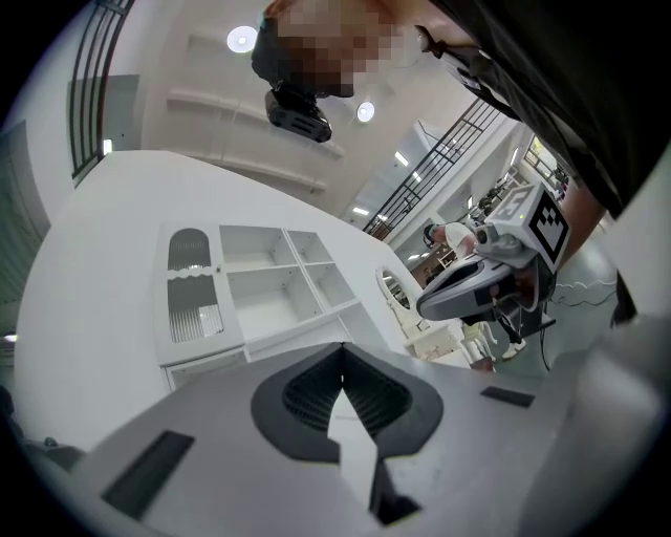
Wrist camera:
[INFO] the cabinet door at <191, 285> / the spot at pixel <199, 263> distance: 11 cm
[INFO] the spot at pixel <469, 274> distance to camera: 16 cm
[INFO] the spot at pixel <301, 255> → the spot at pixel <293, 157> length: 440 cm
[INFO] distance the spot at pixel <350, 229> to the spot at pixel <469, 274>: 225 cm
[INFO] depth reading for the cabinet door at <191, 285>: 48 cm
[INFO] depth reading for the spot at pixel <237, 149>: 311 cm
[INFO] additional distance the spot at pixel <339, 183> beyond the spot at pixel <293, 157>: 135 cm
